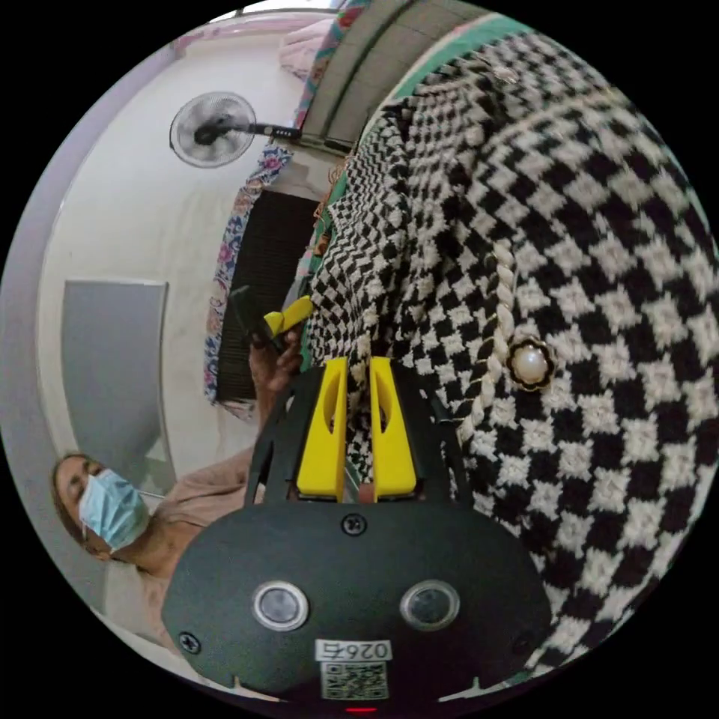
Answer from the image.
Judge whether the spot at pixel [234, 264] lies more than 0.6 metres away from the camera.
yep
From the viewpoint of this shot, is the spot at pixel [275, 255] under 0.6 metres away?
nope
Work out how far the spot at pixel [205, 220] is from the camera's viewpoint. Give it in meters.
1.05 metres
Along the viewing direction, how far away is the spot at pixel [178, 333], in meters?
1.19 metres
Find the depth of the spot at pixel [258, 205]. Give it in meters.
1.06 metres
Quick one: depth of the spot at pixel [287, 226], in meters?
1.17 metres
